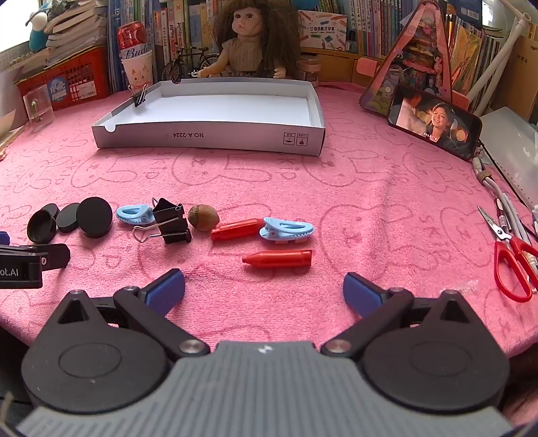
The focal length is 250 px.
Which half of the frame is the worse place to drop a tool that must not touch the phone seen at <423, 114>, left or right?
right
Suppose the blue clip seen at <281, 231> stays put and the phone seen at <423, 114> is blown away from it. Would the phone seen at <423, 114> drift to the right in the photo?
yes
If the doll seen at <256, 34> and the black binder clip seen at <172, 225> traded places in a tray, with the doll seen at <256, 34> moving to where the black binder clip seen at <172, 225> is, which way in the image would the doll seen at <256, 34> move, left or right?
left
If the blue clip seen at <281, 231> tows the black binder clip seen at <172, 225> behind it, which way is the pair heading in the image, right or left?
right
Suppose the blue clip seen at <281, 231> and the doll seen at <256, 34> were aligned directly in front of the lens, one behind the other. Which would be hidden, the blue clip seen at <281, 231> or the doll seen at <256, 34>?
the doll
